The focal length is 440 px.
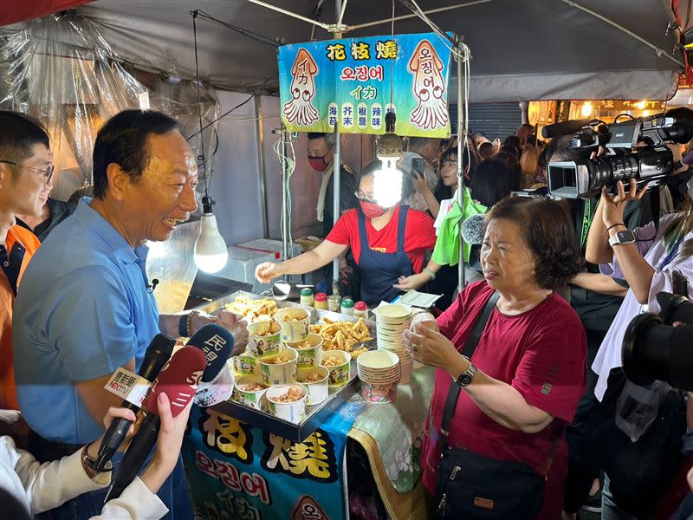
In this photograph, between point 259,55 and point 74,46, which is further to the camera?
point 259,55

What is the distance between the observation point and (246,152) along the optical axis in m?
6.48

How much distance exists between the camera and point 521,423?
5.54ft

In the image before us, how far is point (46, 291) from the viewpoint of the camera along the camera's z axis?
1.33 m

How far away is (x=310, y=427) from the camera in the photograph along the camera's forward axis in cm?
199

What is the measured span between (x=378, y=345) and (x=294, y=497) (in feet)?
2.84

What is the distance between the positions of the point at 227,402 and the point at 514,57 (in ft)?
16.7

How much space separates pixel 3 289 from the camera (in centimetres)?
193

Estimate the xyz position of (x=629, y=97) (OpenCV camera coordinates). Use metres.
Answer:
(2.93, -1.68, 4.53)

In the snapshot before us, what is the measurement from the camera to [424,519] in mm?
2248

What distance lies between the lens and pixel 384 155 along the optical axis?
9.13 feet

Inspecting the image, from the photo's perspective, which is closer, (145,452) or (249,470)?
(145,452)

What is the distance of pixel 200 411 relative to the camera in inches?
93.9

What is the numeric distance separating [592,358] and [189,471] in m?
2.99

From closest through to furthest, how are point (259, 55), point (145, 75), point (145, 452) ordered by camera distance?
point (145, 452), point (145, 75), point (259, 55)

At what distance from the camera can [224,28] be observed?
4.07 meters

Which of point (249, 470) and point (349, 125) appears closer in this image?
point (249, 470)

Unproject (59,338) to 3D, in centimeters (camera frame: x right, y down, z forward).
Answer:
(-88, 24, 134)

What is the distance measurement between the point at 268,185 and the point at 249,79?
86.1 inches

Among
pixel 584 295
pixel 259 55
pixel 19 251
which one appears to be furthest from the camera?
pixel 259 55

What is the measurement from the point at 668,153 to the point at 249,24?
3.77 metres

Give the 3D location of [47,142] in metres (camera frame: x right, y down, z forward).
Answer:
(-1.44, -0.56, 2.10)

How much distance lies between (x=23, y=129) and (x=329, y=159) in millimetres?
3843
